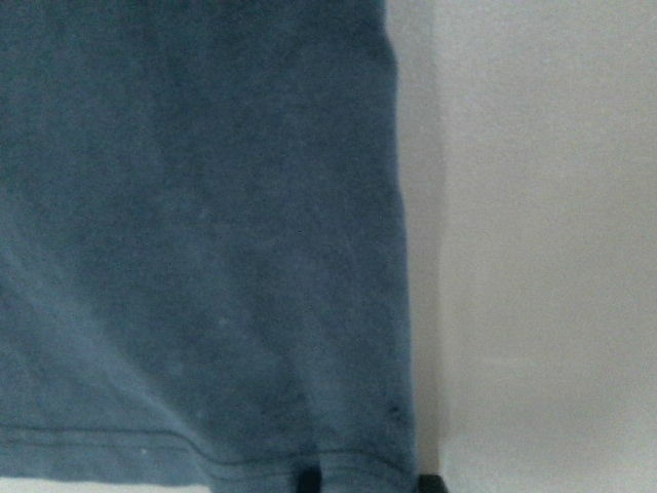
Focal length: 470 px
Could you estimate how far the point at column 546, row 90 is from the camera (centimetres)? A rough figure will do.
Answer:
12 centimetres
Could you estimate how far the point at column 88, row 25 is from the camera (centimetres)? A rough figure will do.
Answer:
13 centimetres
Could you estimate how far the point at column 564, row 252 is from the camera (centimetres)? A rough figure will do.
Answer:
13 centimetres
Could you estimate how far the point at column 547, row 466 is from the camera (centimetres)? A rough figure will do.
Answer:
14 centimetres
